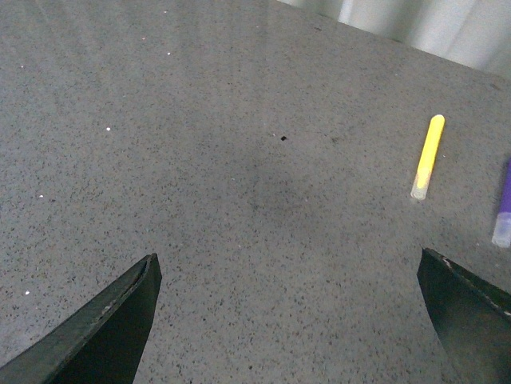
The side-to-side move that centers the gripper on the purple pen seen at (501, 239) is 24.3 centimetres right.
The lateral offset of the yellow pen seen at (426, 163) from the gripper fingertips is 19.2 centimetres right.
In the gripper's forward direction, the gap from the tips to the yellow pen seen at (426, 163) measures 26.2 centimetres.
Along the gripper's pointing direction, the purple pen seen at (501, 239) lies ahead of the fingertips by 18.0 centimetres.
